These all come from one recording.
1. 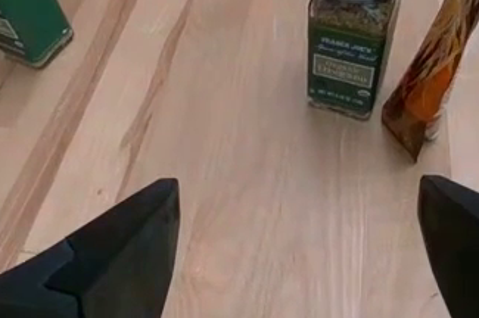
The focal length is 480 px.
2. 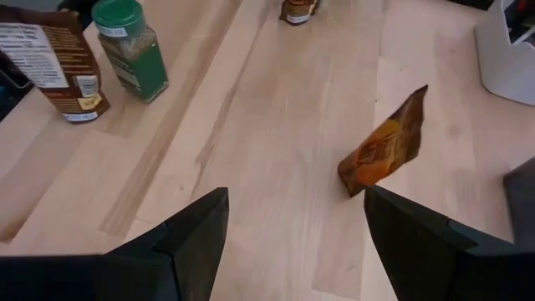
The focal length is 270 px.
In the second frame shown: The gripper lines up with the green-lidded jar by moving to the left.
